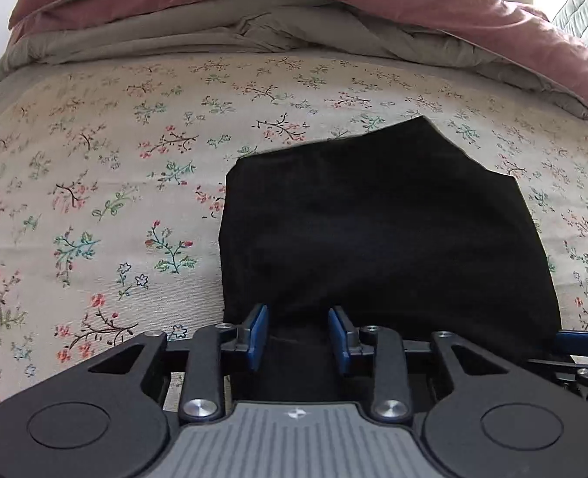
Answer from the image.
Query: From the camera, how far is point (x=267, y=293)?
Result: 14.9 cm
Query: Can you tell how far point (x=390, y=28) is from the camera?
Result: 45.8 cm
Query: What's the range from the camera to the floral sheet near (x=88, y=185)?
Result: 24.0 cm
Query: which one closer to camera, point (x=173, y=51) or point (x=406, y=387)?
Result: point (x=406, y=387)
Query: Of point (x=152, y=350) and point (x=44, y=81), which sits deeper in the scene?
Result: point (x=44, y=81)
